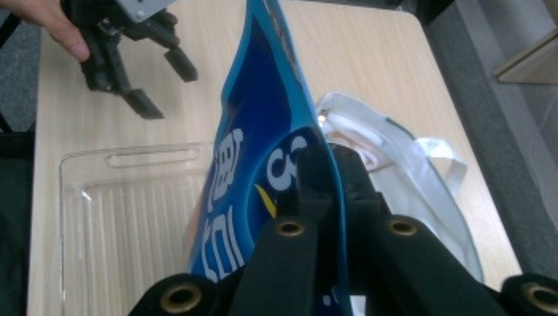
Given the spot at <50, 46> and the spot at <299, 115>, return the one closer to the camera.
That's the spot at <299, 115>.
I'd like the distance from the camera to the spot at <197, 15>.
19.2 inches, roughly.
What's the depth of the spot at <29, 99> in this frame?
It's 40.1 inches away.
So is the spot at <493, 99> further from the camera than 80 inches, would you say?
Nope.
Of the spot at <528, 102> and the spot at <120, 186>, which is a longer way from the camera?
The spot at <528, 102> is the more distant one.
